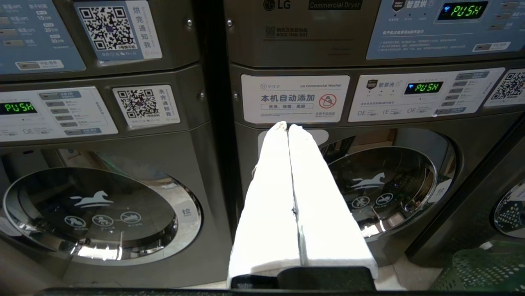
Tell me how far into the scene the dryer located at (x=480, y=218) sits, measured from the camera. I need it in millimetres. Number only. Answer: 936
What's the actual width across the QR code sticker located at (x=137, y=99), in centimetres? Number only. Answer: 6.2
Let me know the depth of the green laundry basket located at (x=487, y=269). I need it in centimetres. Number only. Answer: 94.9
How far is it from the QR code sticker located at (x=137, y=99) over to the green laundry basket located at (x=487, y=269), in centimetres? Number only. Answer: 124.3
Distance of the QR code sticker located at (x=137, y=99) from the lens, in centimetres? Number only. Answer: 49.3
